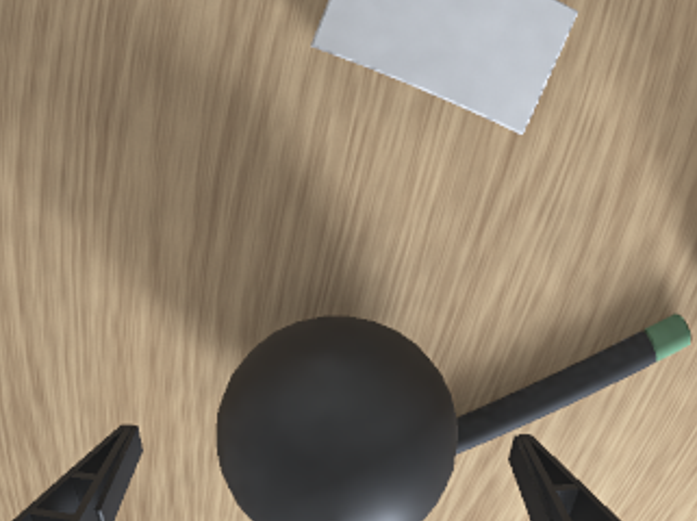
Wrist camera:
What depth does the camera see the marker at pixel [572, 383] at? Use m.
0.173 meters
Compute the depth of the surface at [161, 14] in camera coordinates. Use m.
0.142 meters
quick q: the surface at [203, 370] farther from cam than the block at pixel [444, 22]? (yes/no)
yes
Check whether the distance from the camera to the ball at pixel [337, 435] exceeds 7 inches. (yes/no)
no
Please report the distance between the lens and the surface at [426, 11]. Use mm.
109 millimeters
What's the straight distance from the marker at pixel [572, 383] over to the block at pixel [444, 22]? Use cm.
12.1 centimeters
